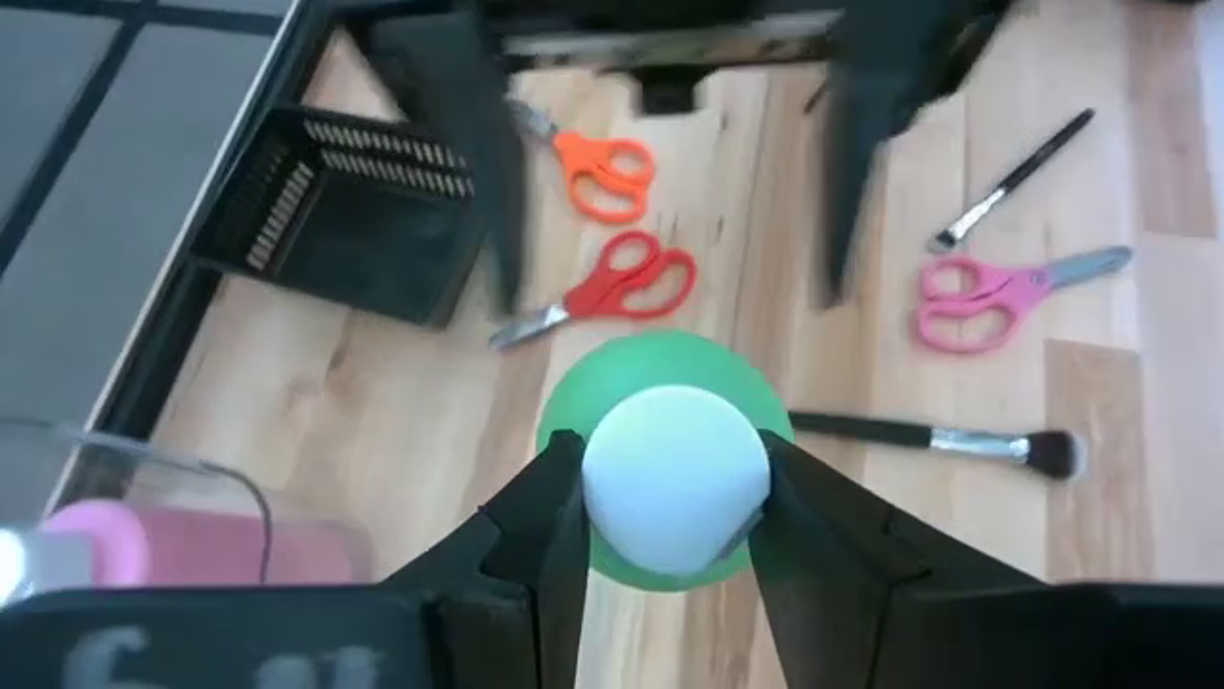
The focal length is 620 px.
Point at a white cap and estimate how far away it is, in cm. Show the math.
Pixel: (674, 460)
Endpoints: (609, 542), (738, 412)
Apparent size = √((738 - 609)² + (542 - 412)²) = 183 px
Real size ≈ 2.6 cm
Depth = focal length × real size / apparent size = 620 × 2.6 / 183 = 8.8 cm
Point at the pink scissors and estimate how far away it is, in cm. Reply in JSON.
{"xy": [1005, 289], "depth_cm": 34.1}
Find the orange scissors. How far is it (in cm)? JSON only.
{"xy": [605, 161], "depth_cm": 39.2}
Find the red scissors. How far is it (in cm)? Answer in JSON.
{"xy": [609, 286], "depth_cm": 36.5}
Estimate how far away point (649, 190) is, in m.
0.388
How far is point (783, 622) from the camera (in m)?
0.085
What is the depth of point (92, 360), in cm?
133.8
